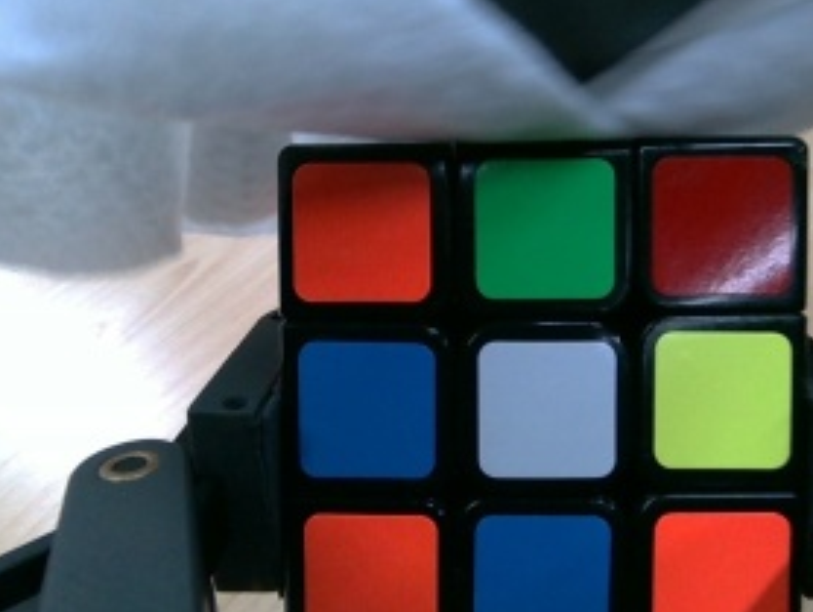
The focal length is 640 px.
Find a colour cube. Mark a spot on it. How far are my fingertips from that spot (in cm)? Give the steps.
Where the fingertips would meet: pixel (507, 370), depth ≈ 11.2 cm
Colour cube: pixel (542, 291), depth ≈ 7.4 cm
Ahead = object depth − fingertip depth = 7.4 − 11.2 = -3.8 cm
Right of the fingertips ≈ 0.0 cm
Down from the fingertips ≈ -1.1 cm
Distance = √(ahead² + right² + down²) = √((-3.8)² + 0.0² + (-1.1)²) = 4.0 cm
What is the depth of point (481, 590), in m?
0.074
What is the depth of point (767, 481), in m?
0.074
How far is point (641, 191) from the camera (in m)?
0.072
